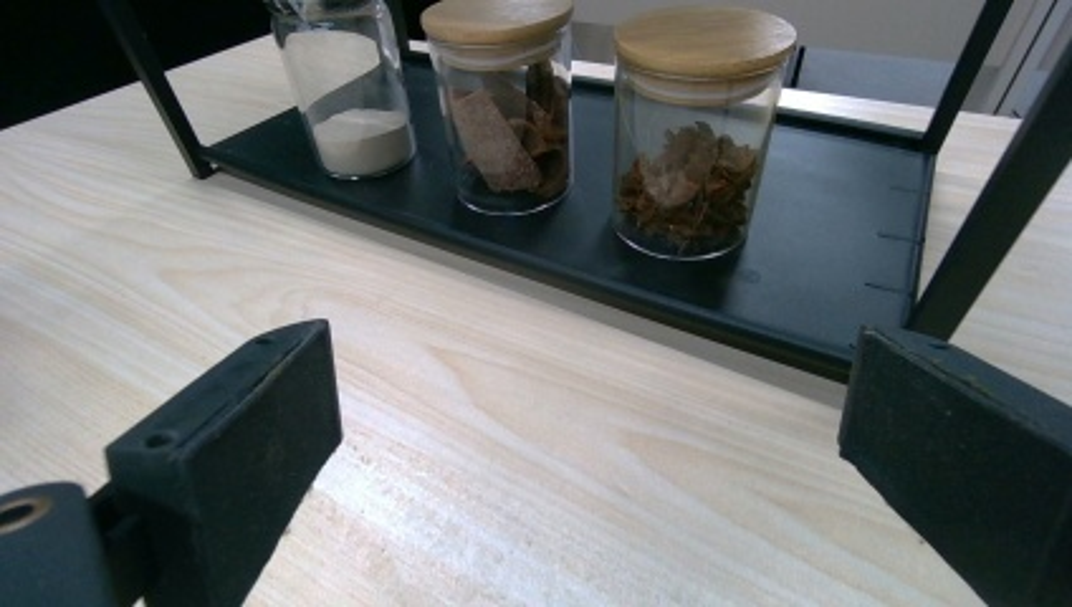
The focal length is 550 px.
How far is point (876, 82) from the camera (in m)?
2.004
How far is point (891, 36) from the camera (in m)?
1.296
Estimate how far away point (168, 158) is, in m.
0.370
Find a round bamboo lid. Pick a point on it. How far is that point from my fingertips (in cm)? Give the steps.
Where the fingertips would meet: at (578, 336), depth ≈ 11.2 cm
Round bamboo lid: at (683, 41), depth ≈ 20.1 cm
Ahead = object depth - fingertip depth = 20.1 - 11.2 = 8.9 cm
Right of the fingertips ≈ 4.6 cm
Down from the fingertips ≈ -10.3 cm
Distance = √(ahead² + right² + down²) = √(8.9² + 4.6² + (-10.3)²) = 14.4 cm
